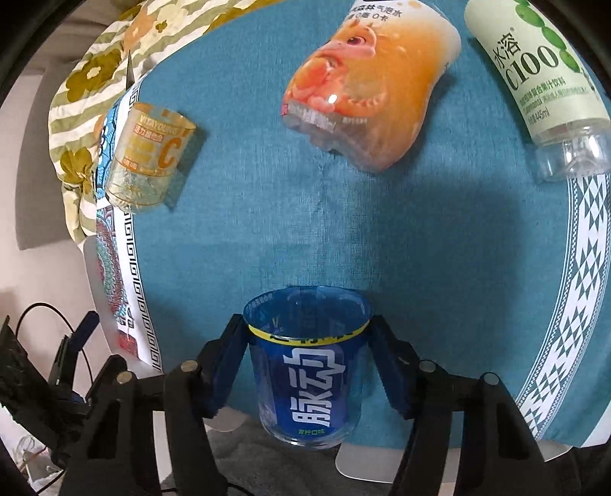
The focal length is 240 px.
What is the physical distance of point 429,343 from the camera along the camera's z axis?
0.120 meters

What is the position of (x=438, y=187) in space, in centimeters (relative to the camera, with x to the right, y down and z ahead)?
(6.8, -3.7, 10.3)

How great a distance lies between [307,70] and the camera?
0.061m

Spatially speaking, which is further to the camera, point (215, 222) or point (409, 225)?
point (215, 222)

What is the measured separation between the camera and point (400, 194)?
0.112 metres

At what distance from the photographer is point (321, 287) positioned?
0.443ft

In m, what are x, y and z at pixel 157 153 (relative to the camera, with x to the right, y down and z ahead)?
(-0.100, -0.072, 0.123)

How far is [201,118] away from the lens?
14.7cm

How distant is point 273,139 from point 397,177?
0.256 ft

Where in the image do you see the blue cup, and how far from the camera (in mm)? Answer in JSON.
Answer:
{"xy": [307, 375], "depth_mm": 90}

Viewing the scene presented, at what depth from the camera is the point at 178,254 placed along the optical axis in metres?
0.183

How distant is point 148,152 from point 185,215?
0.212ft

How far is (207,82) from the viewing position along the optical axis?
139mm

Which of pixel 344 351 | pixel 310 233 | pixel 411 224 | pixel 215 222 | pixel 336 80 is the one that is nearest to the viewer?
pixel 336 80

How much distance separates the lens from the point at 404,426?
0.446 feet

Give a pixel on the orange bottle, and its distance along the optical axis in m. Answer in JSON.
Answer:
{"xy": [366, 87], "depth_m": 0.056}

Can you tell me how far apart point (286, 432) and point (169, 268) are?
0.560ft

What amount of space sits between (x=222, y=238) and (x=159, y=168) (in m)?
0.072

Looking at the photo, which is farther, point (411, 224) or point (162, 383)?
point (411, 224)
